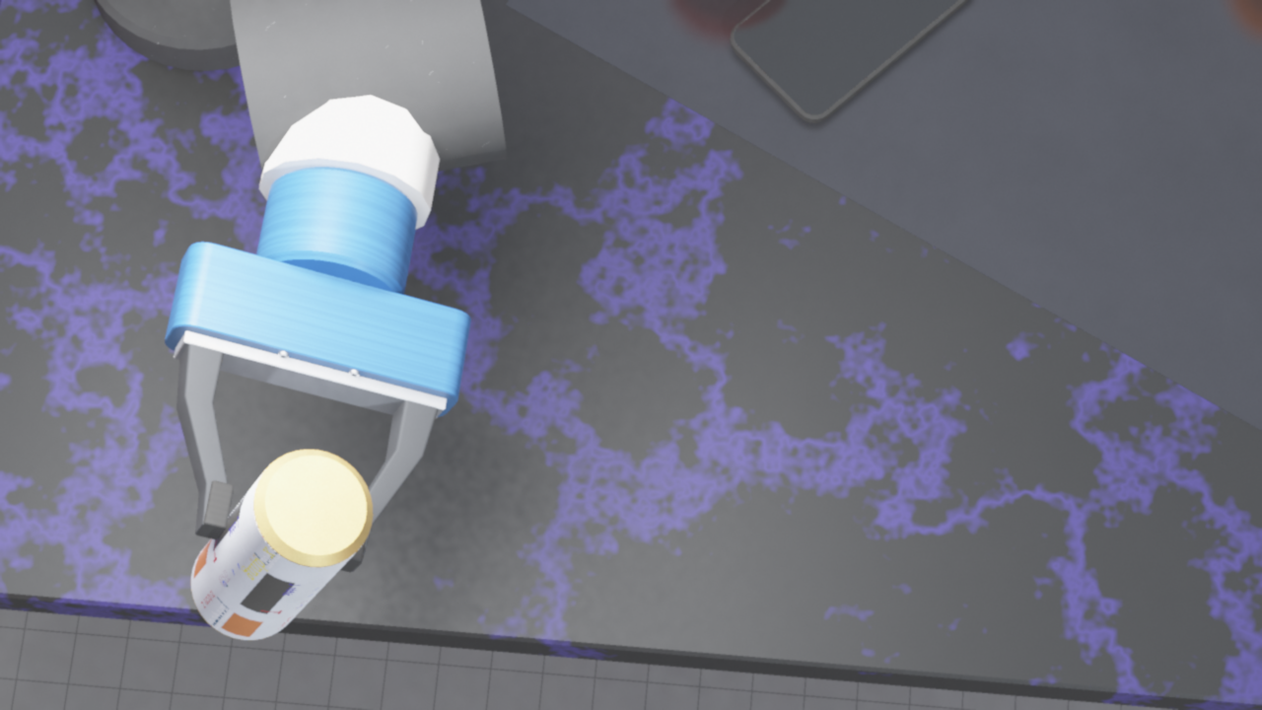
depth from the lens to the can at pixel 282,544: 1.25 m
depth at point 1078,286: 1.61 m
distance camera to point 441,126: 1.38 m
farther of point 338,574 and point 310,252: Point 338,574
